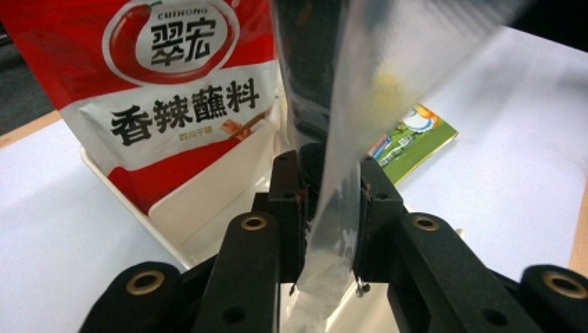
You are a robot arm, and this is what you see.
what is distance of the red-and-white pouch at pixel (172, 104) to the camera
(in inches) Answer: Close to 8.3 in.
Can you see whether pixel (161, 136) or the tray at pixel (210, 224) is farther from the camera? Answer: The tray at pixel (210, 224) is the farther one.
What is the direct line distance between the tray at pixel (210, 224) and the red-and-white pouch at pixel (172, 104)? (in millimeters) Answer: Straight line: 110 mm.
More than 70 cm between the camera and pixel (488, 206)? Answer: no
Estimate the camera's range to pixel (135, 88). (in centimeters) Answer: Somewhere near 19.1 cm.
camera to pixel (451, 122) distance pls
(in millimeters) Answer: 372 mm, roughly.
